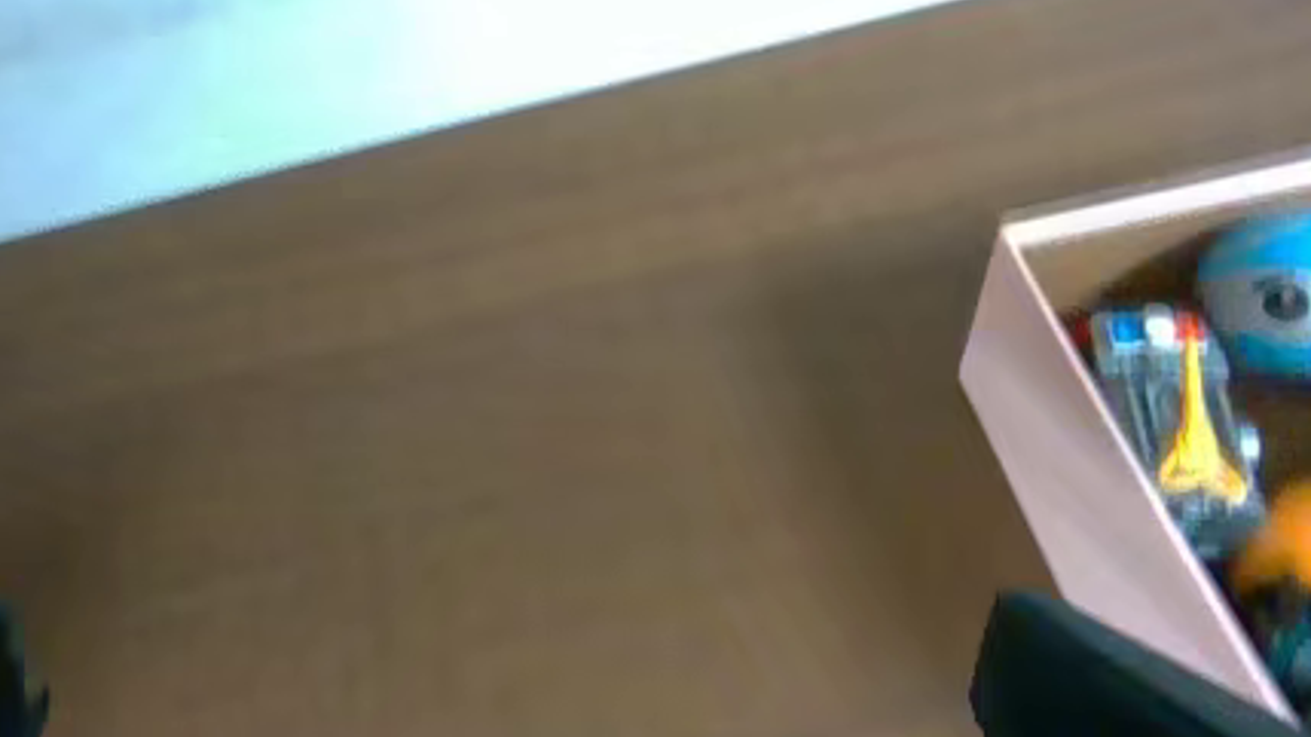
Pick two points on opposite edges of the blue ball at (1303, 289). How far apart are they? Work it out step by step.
Real size ≈ 5.7 cm
Edges: (1303, 215), (1303, 377)
Size in pixels = 377 − 215 = 162 px
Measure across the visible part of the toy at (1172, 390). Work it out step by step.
Real size ≈ 8.4 cm
Edges: (1129, 310), (1249, 534)
Size in pixels = √((1249 − 1129)² + (534 − 310)²) = 254 px
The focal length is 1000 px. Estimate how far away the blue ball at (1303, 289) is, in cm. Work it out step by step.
Depth = focal length × real size ÷ size in pixels = 1000 × 5.7 ÷ 162 = 35.2 cm
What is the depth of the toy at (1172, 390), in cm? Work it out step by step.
Depth = focal length × real size ÷ size in pixels = 1000 × 8.4 ÷ 254 = 33.1 cm
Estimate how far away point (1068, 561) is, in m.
0.36
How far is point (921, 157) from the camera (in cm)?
52.5
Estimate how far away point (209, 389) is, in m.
0.53
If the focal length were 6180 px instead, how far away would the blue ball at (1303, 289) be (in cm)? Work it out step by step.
Depth = focal length × real size ÷ size in pixels = 6180 × 5.7 ÷ 162 = 217.4 cm
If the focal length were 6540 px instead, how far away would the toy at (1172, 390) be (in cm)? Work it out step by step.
Depth = focal length × real size ÷ size in pixels = 6540 × 8.4 ÷ 254 = 216.3 cm
